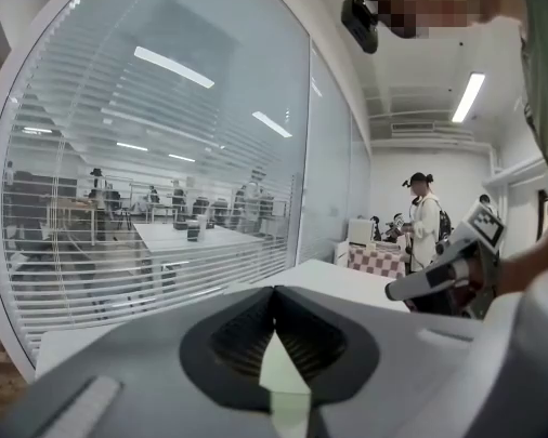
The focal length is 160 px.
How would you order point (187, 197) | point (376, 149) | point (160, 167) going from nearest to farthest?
point (160, 167), point (187, 197), point (376, 149)

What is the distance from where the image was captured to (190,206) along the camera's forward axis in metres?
0.423

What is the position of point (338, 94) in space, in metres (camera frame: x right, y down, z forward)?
(0.636, -1.191, 1.259)

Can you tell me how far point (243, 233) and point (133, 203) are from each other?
1.226 ft

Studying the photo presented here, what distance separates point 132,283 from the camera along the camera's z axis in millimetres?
313

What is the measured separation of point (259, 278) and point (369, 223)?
4.374 ft

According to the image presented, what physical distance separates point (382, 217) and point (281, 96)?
11.207 ft

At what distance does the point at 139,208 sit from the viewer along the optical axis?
0.314 metres

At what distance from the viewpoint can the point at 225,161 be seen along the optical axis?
491 millimetres

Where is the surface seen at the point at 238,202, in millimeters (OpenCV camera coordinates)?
(-124, -57, 561)

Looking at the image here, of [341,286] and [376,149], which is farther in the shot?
[376,149]

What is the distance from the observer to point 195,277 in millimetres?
465

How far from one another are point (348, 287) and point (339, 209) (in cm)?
90.3

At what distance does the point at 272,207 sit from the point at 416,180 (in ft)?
5.177

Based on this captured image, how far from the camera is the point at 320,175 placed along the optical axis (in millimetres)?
1020

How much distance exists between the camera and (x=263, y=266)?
714mm

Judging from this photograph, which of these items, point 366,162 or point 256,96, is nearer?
point 256,96

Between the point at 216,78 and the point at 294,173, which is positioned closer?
the point at 216,78

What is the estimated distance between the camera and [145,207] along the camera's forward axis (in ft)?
1.073

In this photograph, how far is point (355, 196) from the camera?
2.000m

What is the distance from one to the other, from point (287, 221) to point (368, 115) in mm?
3436

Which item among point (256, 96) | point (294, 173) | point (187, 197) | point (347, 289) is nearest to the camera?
point (187, 197)

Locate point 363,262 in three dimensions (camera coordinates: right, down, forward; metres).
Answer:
(0.812, 0.402, 1.367)
